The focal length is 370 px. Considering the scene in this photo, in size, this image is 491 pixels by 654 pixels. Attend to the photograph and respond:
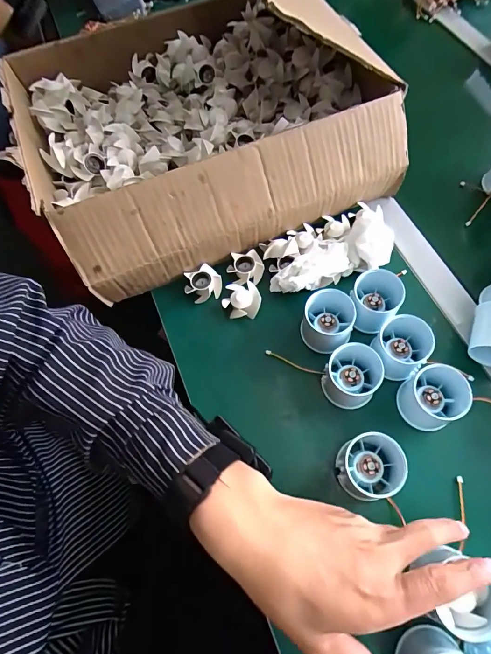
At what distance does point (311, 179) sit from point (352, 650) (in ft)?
1.330

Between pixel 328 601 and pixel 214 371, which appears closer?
pixel 328 601

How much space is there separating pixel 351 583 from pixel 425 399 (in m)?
0.184

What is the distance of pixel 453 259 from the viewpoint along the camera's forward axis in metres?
0.837

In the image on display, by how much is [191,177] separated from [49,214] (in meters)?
0.139

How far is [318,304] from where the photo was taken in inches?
15.78

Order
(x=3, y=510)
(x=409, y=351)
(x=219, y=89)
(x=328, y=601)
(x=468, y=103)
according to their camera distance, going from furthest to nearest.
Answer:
(x=468, y=103), (x=219, y=89), (x=3, y=510), (x=409, y=351), (x=328, y=601)

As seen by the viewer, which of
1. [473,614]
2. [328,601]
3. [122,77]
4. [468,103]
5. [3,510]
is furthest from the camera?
[468,103]

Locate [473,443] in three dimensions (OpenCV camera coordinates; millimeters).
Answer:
(223, 113, 354)

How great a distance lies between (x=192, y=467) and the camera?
266mm

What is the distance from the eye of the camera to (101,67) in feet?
1.805

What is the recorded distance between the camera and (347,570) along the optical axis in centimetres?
24.2

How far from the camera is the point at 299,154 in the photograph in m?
0.379

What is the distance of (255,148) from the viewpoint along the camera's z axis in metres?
0.381

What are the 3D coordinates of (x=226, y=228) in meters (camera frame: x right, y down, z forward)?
(-0.020, -0.109, 0.411)

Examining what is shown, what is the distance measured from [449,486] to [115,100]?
623 millimetres

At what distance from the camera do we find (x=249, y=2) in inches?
19.91

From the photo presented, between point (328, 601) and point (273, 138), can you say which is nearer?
point (328, 601)

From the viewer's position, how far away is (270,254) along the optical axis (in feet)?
1.440

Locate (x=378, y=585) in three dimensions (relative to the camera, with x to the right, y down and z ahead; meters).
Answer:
(0.085, 0.164, 0.239)

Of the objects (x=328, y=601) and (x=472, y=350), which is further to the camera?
(x=472, y=350)

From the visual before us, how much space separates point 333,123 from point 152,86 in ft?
0.992

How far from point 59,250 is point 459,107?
43.24 inches
